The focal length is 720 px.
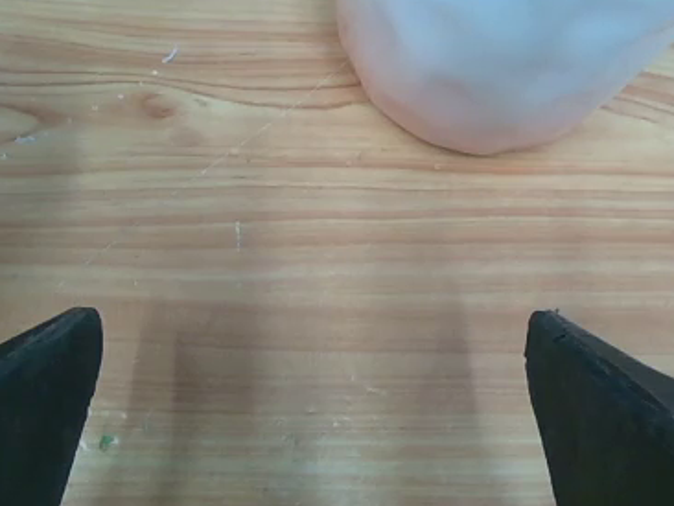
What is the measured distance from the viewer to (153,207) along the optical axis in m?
0.188

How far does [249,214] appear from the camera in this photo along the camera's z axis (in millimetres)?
192

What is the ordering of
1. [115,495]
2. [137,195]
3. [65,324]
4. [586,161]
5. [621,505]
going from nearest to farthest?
1. [621,505]
2. [65,324]
3. [115,495]
4. [137,195]
5. [586,161]

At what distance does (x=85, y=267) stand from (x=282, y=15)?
93 mm

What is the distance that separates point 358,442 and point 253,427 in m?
0.026

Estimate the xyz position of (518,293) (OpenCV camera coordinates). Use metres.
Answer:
(0.050, 0.011, 0.198)

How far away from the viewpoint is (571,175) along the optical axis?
211 mm

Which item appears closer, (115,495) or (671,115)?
(115,495)

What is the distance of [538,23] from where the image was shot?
0.140m

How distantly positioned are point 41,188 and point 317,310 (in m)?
0.078

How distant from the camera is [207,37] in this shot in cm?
20.5

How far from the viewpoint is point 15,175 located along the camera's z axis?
0.185 m

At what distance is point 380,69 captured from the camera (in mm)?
185

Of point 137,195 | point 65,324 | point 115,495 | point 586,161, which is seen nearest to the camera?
point 65,324

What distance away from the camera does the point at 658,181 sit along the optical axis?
0.216m

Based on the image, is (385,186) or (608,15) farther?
(385,186)

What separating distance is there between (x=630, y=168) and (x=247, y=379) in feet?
0.427

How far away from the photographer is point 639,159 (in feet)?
0.713

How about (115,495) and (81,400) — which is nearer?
(81,400)

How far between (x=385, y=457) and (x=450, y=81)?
93mm

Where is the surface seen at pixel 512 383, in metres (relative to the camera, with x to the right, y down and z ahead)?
(0.047, 0.035, 0.190)

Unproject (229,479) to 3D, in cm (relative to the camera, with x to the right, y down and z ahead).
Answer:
(-2.6, 5.4, 17.2)

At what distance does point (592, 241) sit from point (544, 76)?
67mm
